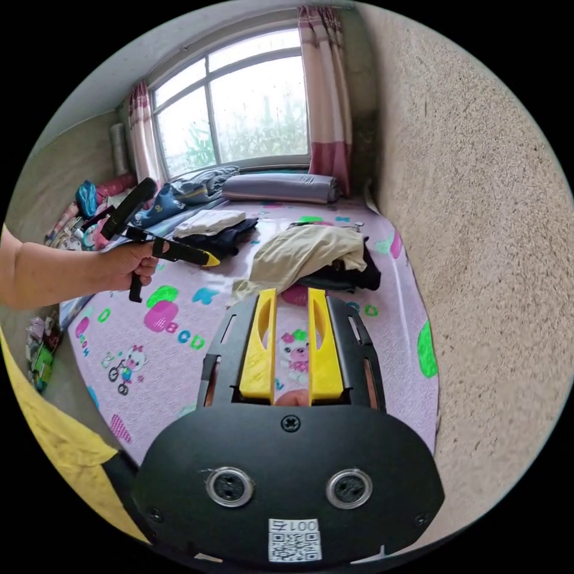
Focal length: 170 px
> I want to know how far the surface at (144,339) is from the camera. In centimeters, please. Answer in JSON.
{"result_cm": 45.7}
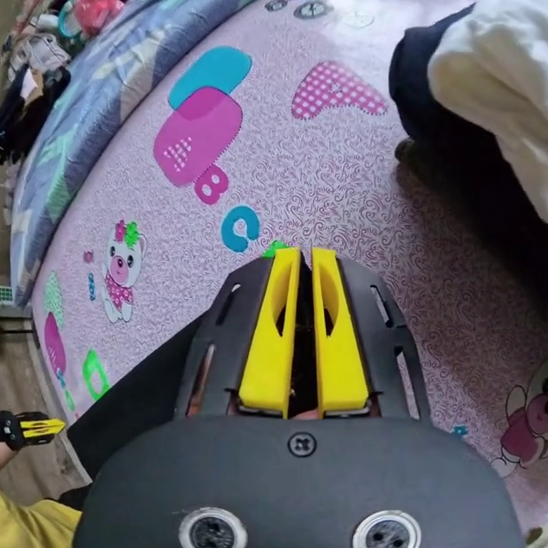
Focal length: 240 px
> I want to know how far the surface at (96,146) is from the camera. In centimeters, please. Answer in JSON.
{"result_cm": 33.3}
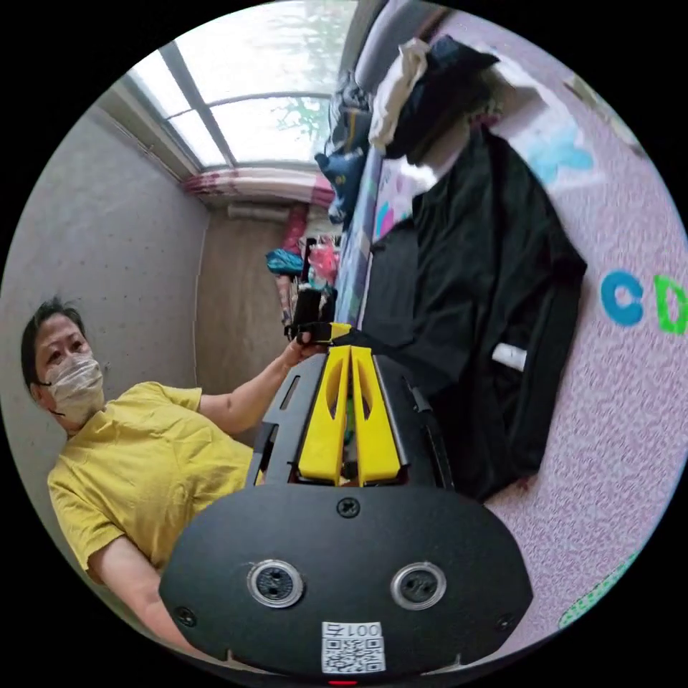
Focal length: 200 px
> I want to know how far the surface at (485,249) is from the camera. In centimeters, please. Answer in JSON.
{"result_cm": 23.2}
